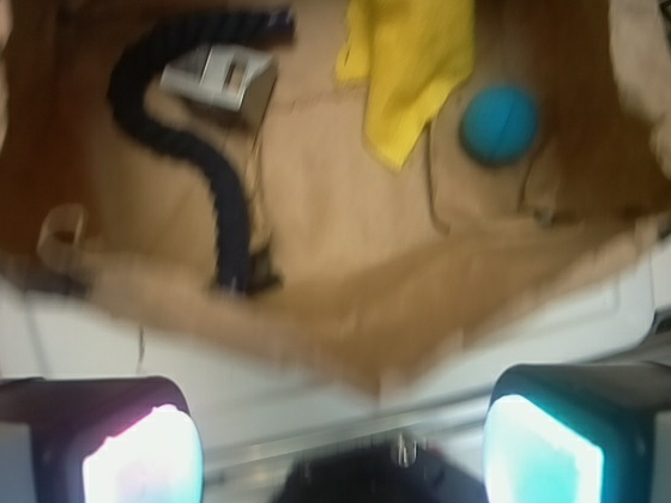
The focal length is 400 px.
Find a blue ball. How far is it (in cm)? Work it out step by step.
Pixel: (500, 121)
Opposite edges: (461, 125), (537, 125)
Size in the image = 537 - 461 = 76 px
Real size ~ 4.1 cm
Distance = focal length * real size / size in the image = 400 * 4.1 / 76 = 21.6 cm
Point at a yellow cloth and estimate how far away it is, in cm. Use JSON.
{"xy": [410, 46], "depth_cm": 20.4}
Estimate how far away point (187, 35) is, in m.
0.21
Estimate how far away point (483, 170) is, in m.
0.24
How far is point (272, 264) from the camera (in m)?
0.24
